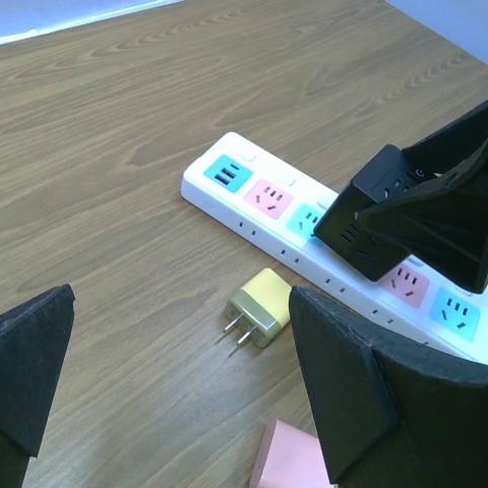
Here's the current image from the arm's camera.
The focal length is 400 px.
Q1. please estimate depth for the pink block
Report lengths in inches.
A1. ~9.0 inches

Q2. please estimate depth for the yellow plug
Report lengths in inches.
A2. ~11.1 inches

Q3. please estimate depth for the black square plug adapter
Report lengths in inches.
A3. ~10.7 inches

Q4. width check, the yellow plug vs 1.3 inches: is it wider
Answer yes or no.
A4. Yes

